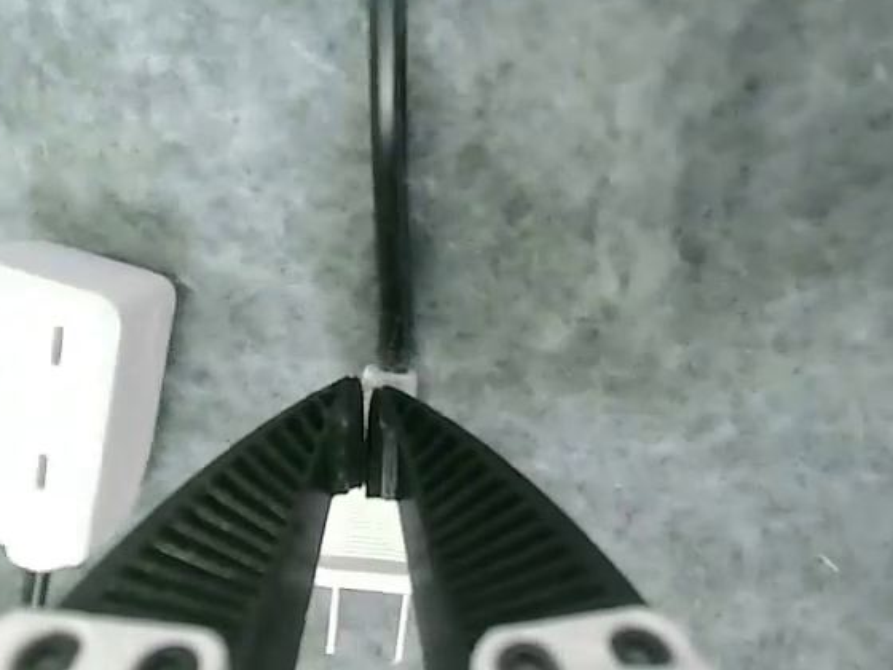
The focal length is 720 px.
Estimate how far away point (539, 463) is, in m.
0.125
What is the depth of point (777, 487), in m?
0.121
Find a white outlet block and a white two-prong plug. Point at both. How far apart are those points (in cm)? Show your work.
White outlet block: at (43, 402), depth ≈ 11.1 cm
White two-prong plug: at (364, 546), depth ≈ 12.6 cm
Difference in the image plane ≈ 5.5 cm
Depth difference = 12.6 - 11.1 = 1.5 cm
Distance = √(difference in the image plane² + depth difference²) = √(5.5² + 1.5²) = 5.7 cm
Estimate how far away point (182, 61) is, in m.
0.113
